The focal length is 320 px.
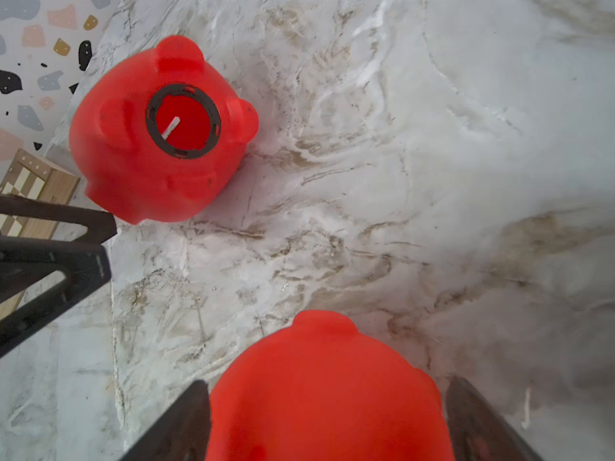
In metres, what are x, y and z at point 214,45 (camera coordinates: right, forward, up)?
(-0.098, 0.341, 0.184)

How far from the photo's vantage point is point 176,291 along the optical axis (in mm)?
273

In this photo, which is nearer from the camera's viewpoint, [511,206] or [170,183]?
[511,206]

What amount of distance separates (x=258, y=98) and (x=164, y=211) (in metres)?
0.12

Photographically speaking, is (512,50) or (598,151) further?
(512,50)

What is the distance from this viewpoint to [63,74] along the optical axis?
0.55 meters

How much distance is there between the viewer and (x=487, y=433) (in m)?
0.07

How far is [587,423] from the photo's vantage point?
13.1cm

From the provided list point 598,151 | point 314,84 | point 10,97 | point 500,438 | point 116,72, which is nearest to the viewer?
point 500,438

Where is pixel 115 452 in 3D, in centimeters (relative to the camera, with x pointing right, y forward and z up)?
(-14.3, 26.2, -15.5)

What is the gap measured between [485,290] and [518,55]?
0.433ft

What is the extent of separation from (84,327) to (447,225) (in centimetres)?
33.4

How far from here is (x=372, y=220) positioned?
201mm

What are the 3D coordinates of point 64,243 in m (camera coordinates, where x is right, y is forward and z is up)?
(-0.095, 0.134, -0.004)

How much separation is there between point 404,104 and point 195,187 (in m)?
0.15

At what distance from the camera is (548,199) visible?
0.16 m

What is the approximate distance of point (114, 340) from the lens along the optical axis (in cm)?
29.7

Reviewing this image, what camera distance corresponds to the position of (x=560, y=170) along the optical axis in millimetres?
156

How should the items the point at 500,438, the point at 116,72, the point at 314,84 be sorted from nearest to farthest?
the point at 500,438 → the point at 116,72 → the point at 314,84

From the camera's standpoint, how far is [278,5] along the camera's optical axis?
30.5cm

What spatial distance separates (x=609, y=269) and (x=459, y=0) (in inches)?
7.13

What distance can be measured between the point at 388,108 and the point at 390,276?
108mm

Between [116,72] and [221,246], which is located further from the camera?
[221,246]
